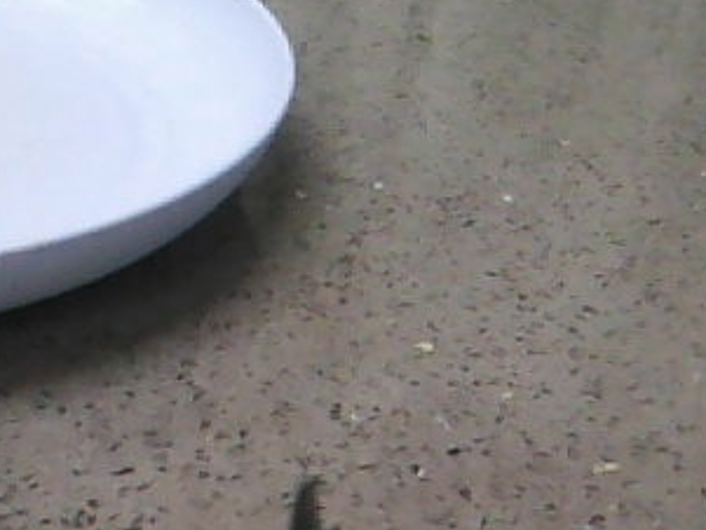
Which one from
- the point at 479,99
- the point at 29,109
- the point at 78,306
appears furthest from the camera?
the point at 479,99

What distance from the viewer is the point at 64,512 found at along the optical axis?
18.8 cm

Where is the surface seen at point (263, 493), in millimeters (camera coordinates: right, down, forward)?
(-16, 40, 200)

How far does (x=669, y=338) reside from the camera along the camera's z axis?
263 mm

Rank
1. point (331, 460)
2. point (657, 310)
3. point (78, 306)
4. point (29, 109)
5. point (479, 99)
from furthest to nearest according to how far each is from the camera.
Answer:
1. point (479, 99)
2. point (29, 109)
3. point (657, 310)
4. point (78, 306)
5. point (331, 460)

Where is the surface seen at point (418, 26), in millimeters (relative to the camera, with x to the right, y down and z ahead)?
(23, -83, 412)

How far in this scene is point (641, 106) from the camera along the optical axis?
37.8cm

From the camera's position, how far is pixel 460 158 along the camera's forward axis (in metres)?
0.327

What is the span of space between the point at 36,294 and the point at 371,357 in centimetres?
7.0

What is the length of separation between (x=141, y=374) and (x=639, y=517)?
0.315 ft

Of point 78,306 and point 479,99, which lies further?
point 479,99

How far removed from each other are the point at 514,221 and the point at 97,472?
14.1 cm

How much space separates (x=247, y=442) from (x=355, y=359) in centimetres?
3.6

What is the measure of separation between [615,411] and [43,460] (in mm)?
114

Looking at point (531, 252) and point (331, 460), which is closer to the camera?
point (331, 460)

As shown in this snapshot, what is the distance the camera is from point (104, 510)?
0.190 m

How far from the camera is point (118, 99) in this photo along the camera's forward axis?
31.0cm

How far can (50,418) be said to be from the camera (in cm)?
20.7

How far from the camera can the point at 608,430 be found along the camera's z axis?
23.1 cm

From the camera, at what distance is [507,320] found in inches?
10.21

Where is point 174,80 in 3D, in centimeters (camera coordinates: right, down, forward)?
(-4.8, -5.0, 31.2)

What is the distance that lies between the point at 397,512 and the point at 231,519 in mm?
30

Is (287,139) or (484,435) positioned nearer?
(484,435)
